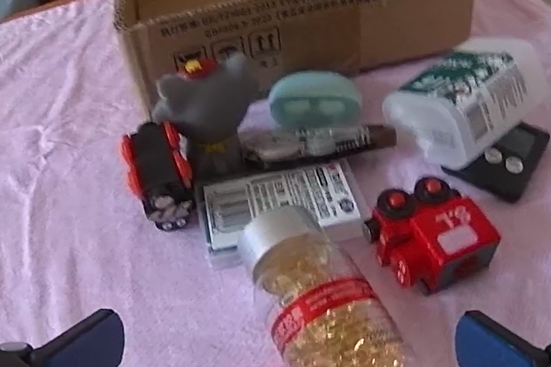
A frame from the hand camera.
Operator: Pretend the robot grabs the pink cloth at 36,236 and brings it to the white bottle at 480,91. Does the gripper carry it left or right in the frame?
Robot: Right
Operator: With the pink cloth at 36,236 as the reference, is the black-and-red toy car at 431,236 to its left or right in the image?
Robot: Right
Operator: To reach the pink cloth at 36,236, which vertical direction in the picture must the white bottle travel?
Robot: Down
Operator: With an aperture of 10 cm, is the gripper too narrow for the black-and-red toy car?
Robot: No
